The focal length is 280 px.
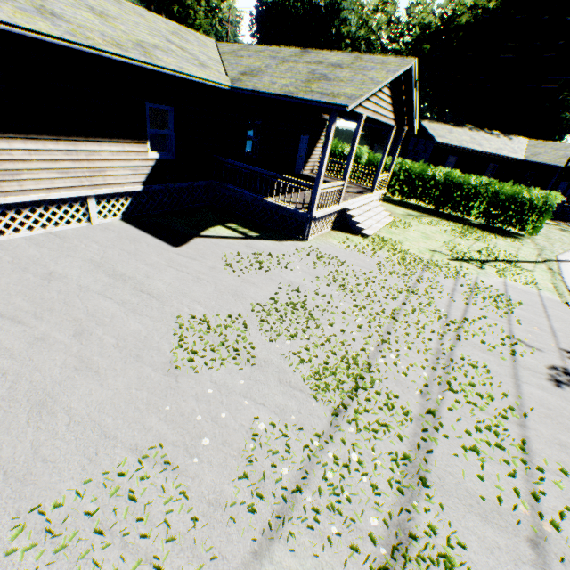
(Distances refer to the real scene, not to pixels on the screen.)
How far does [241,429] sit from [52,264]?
19.9ft

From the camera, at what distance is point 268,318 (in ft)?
20.9

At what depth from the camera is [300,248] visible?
10180 millimetres

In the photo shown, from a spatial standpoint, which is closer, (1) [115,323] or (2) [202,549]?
(2) [202,549]

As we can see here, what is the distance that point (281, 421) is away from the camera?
427cm

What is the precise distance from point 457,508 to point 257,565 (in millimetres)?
2606

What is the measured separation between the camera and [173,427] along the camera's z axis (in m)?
3.92

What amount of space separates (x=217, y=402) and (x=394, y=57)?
1411cm

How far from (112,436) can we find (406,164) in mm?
22459

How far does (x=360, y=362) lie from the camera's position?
18.6 feet

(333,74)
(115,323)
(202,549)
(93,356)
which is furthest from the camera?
(333,74)

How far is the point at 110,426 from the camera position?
149 inches

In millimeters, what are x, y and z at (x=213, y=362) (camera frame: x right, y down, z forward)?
(-1258, 1352, 5000)

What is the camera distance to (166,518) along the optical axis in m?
3.00

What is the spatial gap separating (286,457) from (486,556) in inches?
98.1

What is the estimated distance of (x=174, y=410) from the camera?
13.6ft

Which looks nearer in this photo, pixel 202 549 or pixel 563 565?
pixel 202 549

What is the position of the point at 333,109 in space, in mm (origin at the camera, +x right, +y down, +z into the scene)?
(1478, -5330, 8680)

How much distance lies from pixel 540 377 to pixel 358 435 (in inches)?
194

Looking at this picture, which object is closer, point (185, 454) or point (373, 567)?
point (373, 567)

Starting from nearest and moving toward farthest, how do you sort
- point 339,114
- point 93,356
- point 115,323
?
point 93,356, point 115,323, point 339,114

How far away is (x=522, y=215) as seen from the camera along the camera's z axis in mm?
17859

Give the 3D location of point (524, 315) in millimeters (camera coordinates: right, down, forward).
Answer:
(7296, 937, 8695)
